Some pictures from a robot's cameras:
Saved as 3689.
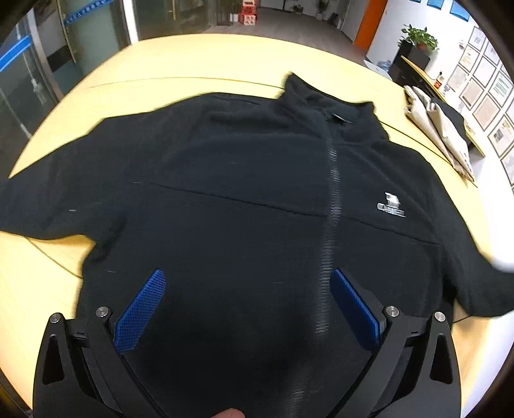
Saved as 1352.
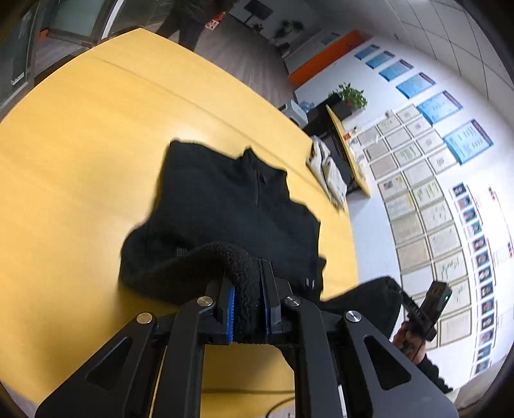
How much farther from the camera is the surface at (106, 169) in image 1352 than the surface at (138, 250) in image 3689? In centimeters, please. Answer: 11.9 cm
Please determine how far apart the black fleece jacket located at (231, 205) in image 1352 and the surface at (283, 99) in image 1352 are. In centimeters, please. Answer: 345.3 cm
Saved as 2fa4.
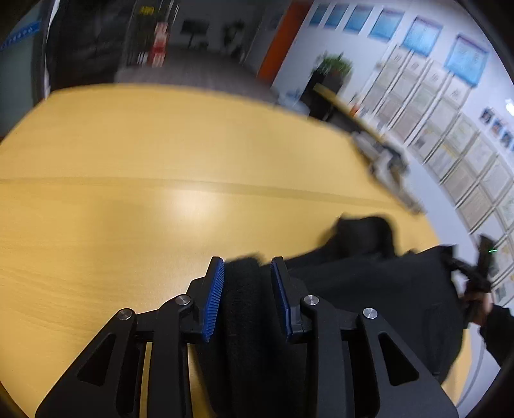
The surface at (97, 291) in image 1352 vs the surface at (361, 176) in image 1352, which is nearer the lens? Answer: The surface at (97, 291) in image 1352
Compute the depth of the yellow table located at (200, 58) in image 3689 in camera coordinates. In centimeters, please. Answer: 37.4 cm
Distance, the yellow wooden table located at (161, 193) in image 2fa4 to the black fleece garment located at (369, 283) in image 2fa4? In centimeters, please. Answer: 25.6 cm
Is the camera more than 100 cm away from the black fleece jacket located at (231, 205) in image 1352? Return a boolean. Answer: False
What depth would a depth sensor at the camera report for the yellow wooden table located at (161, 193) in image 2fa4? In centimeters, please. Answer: 21.3 cm
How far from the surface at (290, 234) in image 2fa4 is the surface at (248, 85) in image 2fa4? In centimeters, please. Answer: 385.4 cm
